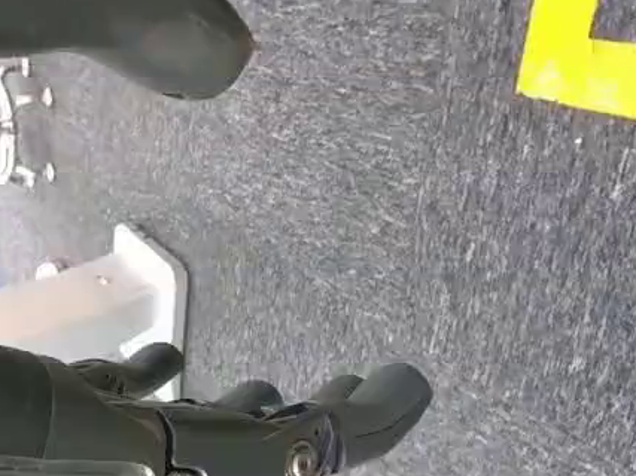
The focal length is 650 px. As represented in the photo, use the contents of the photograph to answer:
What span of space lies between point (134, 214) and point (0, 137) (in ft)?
2.628

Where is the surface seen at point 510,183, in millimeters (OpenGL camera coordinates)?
(167, 48, -587)

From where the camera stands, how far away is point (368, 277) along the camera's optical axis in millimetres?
738

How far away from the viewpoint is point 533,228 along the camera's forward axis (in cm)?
57.6

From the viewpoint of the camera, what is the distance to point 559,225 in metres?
0.559

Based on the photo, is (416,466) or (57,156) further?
(57,156)

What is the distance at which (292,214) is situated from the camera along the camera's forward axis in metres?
0.826

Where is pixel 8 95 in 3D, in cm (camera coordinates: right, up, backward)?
(-82.7, 38.1, -163.2)

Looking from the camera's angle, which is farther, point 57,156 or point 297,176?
point 57,156

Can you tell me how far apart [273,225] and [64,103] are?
0.748 metres

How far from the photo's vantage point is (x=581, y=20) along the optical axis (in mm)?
518

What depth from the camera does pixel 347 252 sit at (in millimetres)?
761

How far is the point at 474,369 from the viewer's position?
2.131 feet

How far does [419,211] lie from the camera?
0.669 meters

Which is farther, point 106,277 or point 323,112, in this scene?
point 106,277

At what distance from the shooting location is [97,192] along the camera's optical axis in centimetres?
127.9

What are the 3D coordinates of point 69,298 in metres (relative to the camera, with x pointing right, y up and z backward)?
(-0.426, -0.103, -1.067)

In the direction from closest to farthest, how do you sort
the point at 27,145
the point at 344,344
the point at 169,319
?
1. the point at 344,344
2. the point at 169,319
3. the point at 27,145

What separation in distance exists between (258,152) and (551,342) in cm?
44.7

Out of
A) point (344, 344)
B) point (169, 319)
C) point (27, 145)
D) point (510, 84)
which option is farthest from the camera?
point (27, 145)

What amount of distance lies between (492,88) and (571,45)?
7.8 centimetres

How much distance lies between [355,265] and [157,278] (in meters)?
0.487
